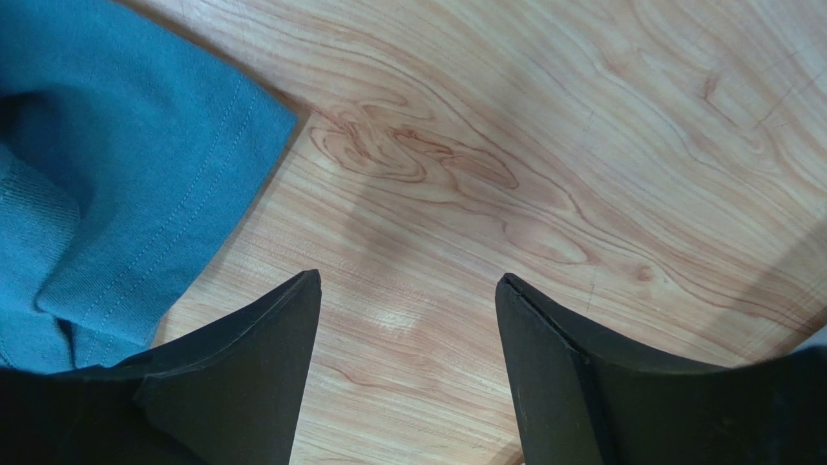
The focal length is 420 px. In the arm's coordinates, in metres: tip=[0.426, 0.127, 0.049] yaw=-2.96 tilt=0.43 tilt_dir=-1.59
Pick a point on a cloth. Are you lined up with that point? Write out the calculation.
Cloth: at (145, 134)
Going straight down, the gripper lands at: (400, 240)
Offset right in the image: about -0.090 m
Offset up in the image: about 0.048 m
Image right, in the arm's axes = (cos(yaw), sin(yaw)) = (cos(-2.96), sin(-2.96)) = (-0.984, -0.181)
Image up, in the arm's axes = (-sin(yaw), cos(yaw)) = (0.181, -0.984)
Move = offset right * image right + offset up * image up = -0.090 * (-0.984, -0.181) + 0.048 * (0.181, -0.984) = (0.097, -0.031) m
New position = tip + move = (0.426, 0.127) + (0.097, -0.031) = (0.523, 0.096) m
Length of the move = sqrt(0.097^2 + (-0.031)^2) = 0.102 m
Lined up (within 0.02 m)? 0.102 >= 0.02, so no
